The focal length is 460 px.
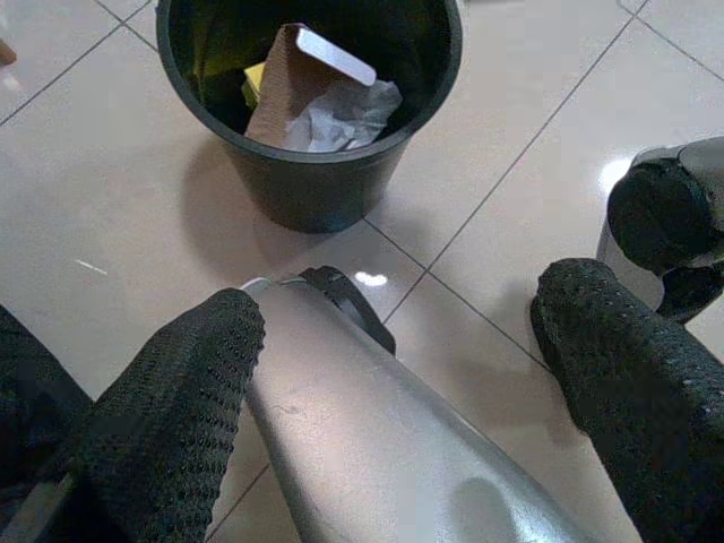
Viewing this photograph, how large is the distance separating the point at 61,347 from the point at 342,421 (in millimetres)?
553

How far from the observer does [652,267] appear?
1.143 ft

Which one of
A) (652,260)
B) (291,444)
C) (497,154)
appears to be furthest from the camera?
(497,154)

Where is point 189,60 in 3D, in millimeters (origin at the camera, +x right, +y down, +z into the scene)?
(-163, -195, 421)

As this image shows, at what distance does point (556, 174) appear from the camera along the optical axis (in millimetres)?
664

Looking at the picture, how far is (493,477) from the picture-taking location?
129 millimetres

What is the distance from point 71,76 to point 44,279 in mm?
288

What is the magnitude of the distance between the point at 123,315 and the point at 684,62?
36.33 inches

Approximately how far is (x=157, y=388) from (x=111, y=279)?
0.597 m

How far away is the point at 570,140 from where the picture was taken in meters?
0.680

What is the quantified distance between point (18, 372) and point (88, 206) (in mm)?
240

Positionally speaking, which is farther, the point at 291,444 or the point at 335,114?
the point at 335,114

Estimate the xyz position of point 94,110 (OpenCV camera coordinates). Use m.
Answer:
(-0.374, -0.222, 0.625)

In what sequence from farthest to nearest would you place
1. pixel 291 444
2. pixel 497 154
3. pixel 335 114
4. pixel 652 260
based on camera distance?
pixel 497 154
pixel 335 114
pixel 652 260
pixel 291 444

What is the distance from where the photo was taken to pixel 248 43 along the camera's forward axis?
1.664 feet

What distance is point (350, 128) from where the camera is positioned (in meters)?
0.530

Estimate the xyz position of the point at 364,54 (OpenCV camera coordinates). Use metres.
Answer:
(-0.001, -0.251, 0.528)

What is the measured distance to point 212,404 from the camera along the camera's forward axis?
7.5 cm

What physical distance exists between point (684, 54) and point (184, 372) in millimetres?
936

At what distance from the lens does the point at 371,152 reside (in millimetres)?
359

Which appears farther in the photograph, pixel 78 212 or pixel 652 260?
pixel 78 212

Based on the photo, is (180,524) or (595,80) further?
(595,80)

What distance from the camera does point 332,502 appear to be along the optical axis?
127 millimetres
